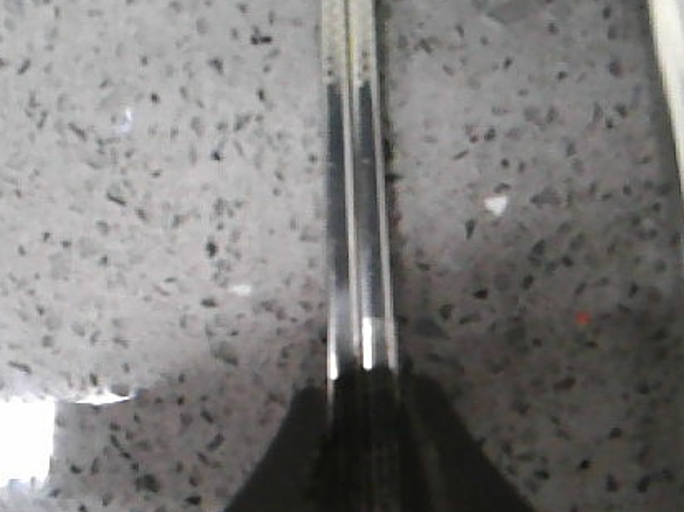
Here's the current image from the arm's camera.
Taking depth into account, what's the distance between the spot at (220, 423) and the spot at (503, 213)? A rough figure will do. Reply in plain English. The distance of the spot at (220, 423) from the spot at (503, 213) is about 54 mm.
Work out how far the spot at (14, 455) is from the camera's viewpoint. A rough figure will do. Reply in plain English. The range from the camera to the spot at (14, 455) is 129 mm.
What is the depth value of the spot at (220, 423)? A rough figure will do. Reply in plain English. The spot at (220, 423) appears at a camera distance of 128 mm.
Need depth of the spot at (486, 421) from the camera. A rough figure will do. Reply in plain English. The camera's distance to the spot at (486, 421) comes out to 127 mm.
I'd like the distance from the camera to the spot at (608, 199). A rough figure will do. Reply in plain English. The photo places the spot at (608, 199) at a depth of 124 mm.
